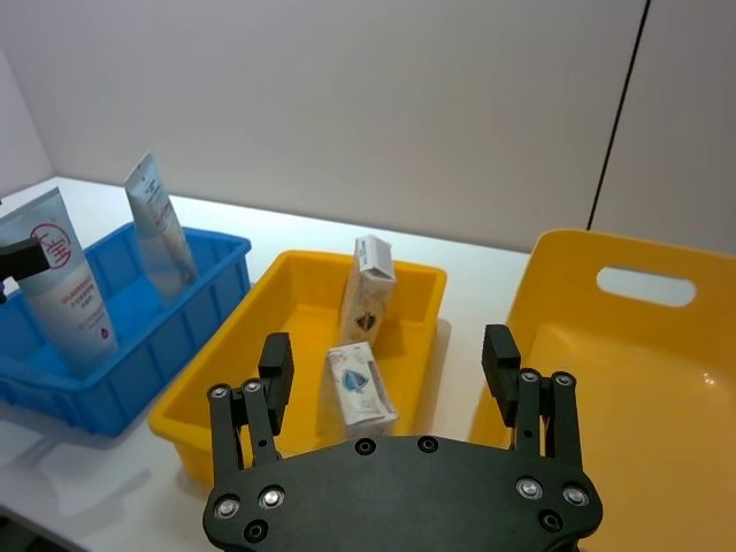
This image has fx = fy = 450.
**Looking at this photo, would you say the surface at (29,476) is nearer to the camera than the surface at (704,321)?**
yes

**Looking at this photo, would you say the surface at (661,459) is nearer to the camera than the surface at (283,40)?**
yes

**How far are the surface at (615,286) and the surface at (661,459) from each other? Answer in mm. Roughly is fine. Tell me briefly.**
The distance is about 228 mm.

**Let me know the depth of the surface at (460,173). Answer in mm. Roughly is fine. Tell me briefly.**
579 mm from the camera.

